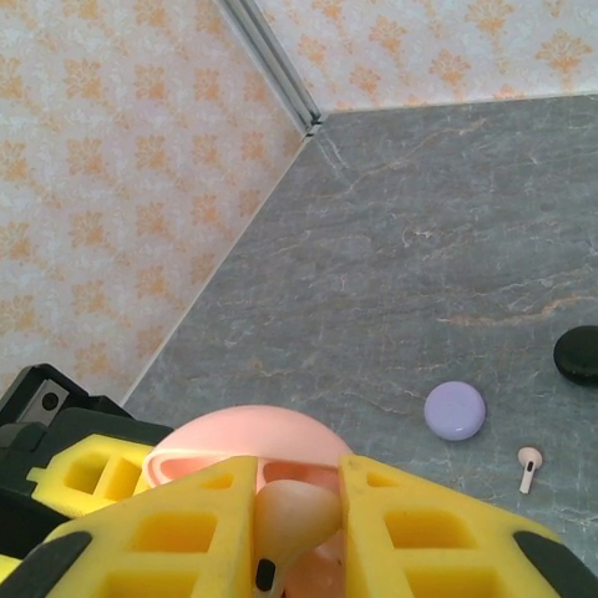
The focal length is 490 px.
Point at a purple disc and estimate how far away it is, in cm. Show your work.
Position in the image: (454, 411)
Edge pixels: (424, 411), (485, 411)
Apparent size = 485 - 424 = 61 px
True size ≈ 4.8 cm
Depth = focal length · true size / apparent size = 490 · 4.8 / 61 = 38.6 cm
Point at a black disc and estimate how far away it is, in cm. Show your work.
Position in the image: (589, 355)
Edge pixels: (590, 325), (590, 385)
Apparent size = 385 - 325 = 60 px
True size ≈ 4.7 cm
Depth = focal length · true size / apparent size = 490 · 4.7 / 60 = 38.4 cm
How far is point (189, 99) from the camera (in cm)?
72.7
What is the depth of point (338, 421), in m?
0.468
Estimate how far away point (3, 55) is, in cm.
55.6
